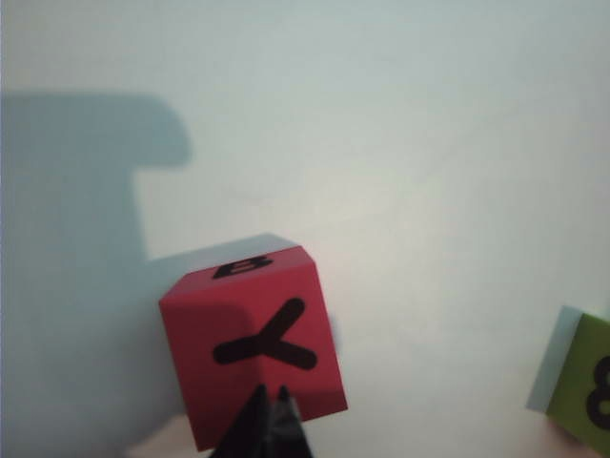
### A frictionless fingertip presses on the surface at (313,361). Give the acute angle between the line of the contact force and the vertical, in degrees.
1

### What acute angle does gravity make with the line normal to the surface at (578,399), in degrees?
89

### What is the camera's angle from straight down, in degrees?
7

